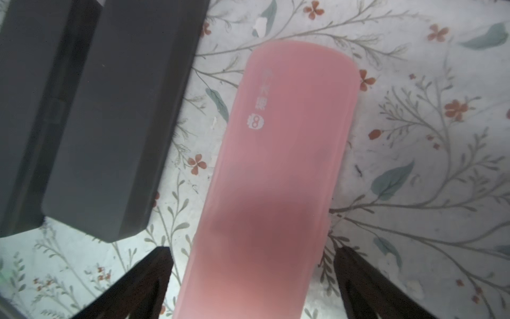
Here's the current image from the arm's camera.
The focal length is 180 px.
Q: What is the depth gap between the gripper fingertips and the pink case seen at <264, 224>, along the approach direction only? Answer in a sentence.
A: Depth-wise, along the approach, the pink case seen at <264, 224> lies in front of the fingers by 23 mm.
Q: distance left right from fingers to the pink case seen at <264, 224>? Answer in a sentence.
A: Measured sideways from the fingers, the position of the pink case seen at <264, 224> is 7 mm right.
